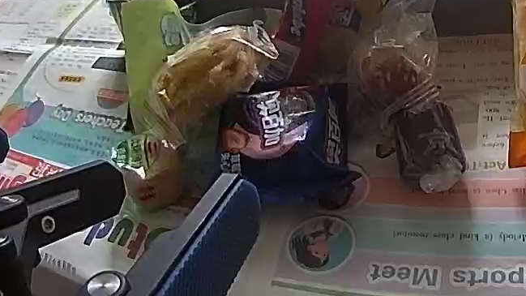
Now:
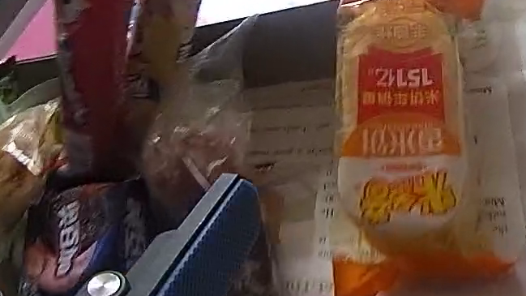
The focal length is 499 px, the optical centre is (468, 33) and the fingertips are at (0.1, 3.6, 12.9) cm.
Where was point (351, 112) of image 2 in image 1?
out of view
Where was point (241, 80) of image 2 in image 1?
[433, 19]
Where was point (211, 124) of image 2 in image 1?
[415, 43]
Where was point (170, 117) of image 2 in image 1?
[384, 36]
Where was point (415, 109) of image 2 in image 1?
out of view
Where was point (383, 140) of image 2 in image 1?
out of view
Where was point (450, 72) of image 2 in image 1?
out of view
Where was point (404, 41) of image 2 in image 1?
out of view
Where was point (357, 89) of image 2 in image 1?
out of view
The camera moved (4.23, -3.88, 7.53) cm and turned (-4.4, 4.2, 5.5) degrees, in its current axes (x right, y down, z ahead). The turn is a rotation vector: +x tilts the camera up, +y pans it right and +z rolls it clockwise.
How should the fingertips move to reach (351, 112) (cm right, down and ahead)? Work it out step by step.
Match in image 1: out of view, so can't triangulate
Estimated depth ≈ 14.0 cm
Right of the camera = (x - centre x) × depth / focal length = (351 - 468) × 14.0 / 499 = -3.3 cm
Down from the camera = (y - centre y) × depth / focal length = (112 - 33) × 14.0 / 499 = 2.2 cm
Offset = (right, down, depth) - fingertips = (-3.3, 2.2, 14.0) - (0.1, 3.6, 12.9) = (-3.4, -1.4, 1.1) cm
Between the fingers? maybe
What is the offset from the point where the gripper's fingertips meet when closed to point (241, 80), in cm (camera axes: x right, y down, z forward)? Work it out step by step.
Match in image 1: (433, 19)
Lens distortion: too large to triangulate
Estimated depth ≈ 16.1 cm
Right of the camera ≈ -7.9 cm
Down from the camera ≈ 1.6 cm
Offset = (right, down, depth) - fingertips = (-7.9, 1.6, 16.1) - (0.1, 3.6, 12.9) = (-8.0, -2.0, 3.2) cm
Between the fingers? no
